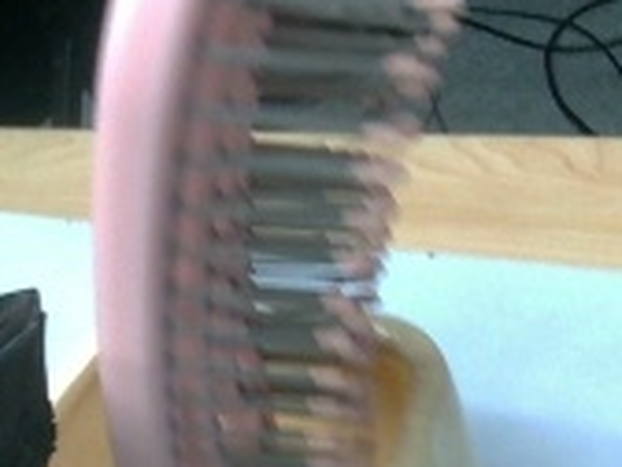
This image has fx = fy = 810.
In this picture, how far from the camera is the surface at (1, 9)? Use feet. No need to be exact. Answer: 4 ft
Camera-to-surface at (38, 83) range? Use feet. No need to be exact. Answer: 5 ft
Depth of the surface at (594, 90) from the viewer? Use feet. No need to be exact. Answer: 5 ft
